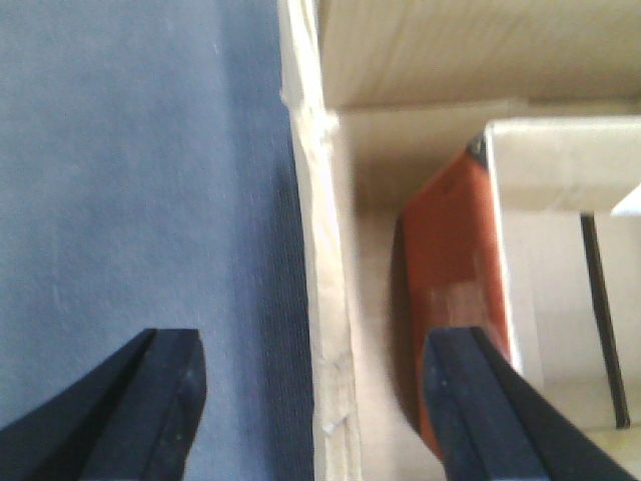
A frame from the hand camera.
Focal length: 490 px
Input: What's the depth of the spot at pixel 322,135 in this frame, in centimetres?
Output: Roughly 15.0 cm.
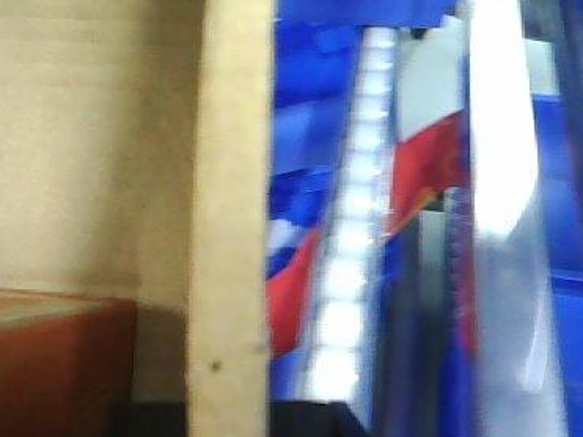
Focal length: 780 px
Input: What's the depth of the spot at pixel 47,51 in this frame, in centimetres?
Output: Roughly 27.0 cm.
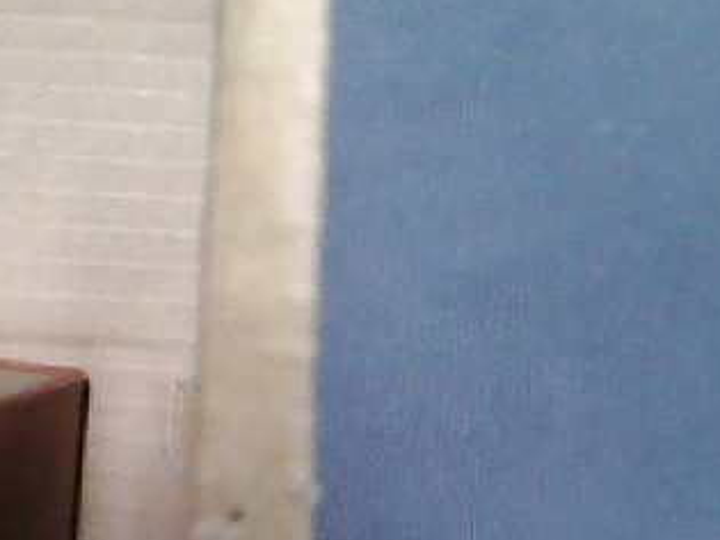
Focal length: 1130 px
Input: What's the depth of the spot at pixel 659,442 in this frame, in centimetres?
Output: Roughly 49.7 cm.
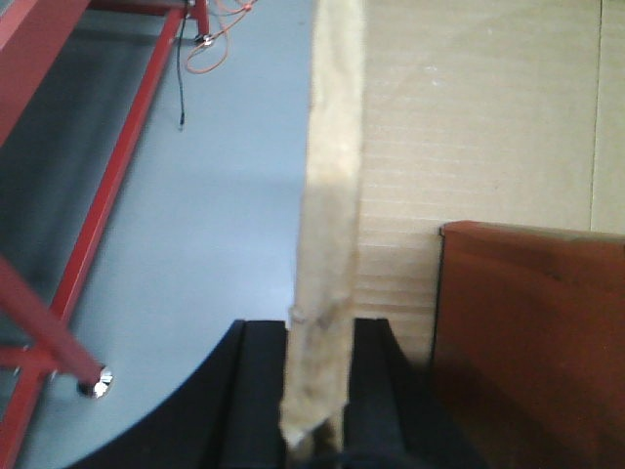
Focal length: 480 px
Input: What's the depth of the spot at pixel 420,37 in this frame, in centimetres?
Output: Roughly 26.6 cm.
